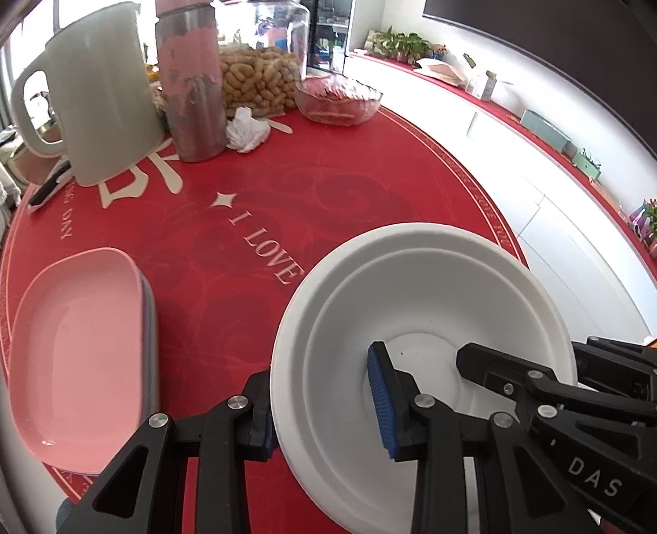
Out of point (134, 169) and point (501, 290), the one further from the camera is point (134, 169).
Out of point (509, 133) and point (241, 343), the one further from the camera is point (509, 133).
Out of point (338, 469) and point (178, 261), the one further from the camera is point (178, 261).
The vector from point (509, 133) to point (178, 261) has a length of 60.5 inches.
